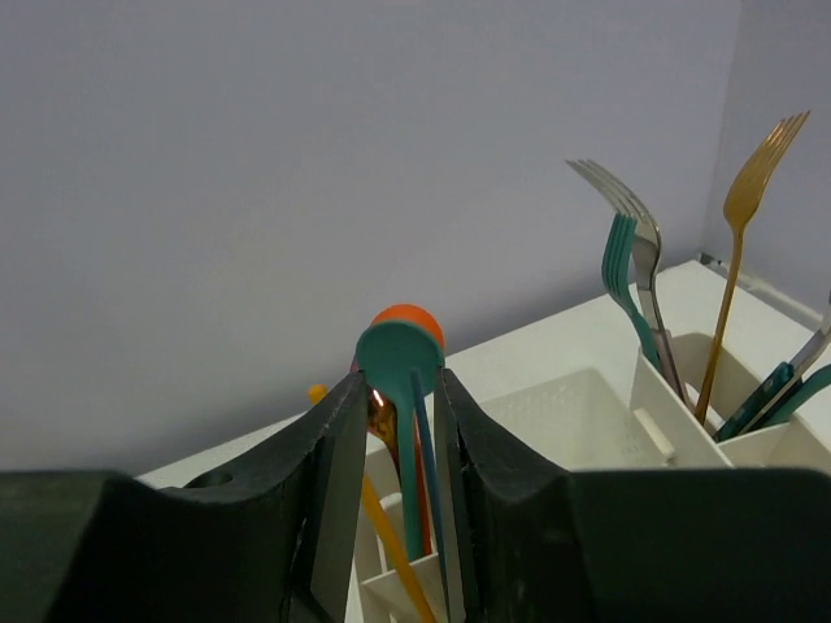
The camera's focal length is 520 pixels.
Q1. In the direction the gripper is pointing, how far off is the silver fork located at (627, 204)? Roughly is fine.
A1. The silver fork located at (627, 204): 11 centimetres.

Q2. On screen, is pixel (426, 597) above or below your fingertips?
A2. Pixel (426, 597) appears below the fingertips in the photo.

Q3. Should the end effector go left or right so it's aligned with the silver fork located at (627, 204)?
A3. For the silver fork located at (627, 204), it's right.

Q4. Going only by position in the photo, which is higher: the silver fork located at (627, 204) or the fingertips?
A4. In the photo, the silver fork located at (627, 204) appears higher than the fingertips.

